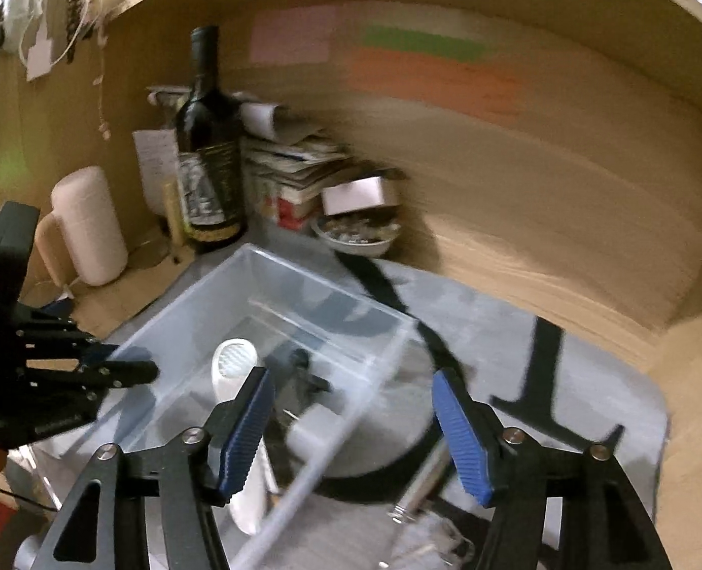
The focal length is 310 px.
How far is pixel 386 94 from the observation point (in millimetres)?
336

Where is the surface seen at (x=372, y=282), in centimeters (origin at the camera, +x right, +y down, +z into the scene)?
(2.4, -0.3, 36.2)

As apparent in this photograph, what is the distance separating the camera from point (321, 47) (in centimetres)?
33.1

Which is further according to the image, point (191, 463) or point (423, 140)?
point (423, 140)

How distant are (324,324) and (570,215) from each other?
0.311 metres

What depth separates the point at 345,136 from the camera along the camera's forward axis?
39.6cm

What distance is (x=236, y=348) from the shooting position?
0.234m

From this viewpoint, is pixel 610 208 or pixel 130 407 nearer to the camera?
pixel 130 407

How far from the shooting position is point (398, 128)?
1.167 feet

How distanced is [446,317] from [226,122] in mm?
316

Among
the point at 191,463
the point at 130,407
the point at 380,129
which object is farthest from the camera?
the point at 380,129

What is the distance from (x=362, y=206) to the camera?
1.163 ft

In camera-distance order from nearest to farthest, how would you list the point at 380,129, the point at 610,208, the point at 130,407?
the point at 130,407
the point at 610,208
the point at 380,129

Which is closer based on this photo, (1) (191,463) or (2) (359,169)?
(1) (191,463)

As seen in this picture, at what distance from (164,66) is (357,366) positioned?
19.54 inches

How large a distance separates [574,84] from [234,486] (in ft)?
1.342

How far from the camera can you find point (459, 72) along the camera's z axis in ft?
0.916

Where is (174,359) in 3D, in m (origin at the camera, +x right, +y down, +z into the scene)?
(-0.149, 0.062, 0.228)

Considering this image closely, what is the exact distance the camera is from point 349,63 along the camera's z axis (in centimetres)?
33.0

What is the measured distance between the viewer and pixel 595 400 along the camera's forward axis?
0.247 meters

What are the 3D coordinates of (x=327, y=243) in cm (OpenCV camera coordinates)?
(-2.8, -4.9, 37.1)

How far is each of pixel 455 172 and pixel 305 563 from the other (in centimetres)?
41.7

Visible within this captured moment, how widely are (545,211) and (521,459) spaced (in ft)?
1.133
